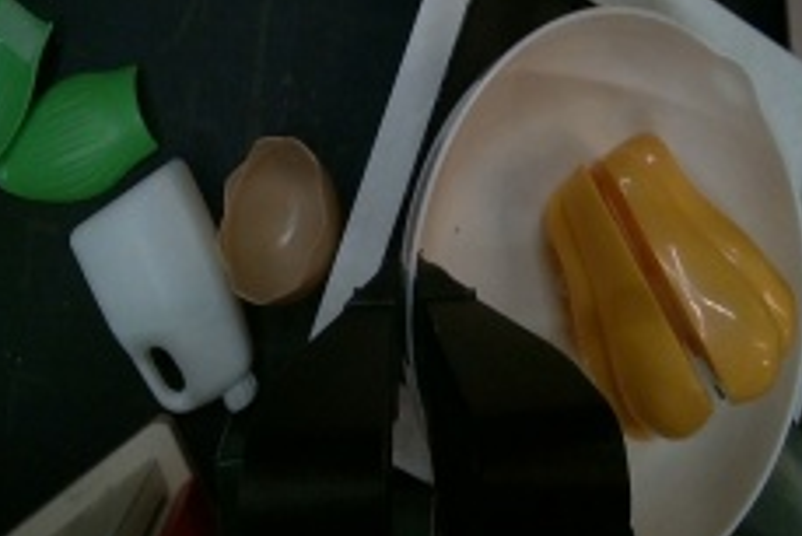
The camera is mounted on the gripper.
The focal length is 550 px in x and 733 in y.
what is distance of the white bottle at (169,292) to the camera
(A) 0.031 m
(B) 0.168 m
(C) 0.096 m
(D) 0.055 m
B
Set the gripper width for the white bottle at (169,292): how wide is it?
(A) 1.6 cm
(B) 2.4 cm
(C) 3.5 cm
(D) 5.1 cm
C
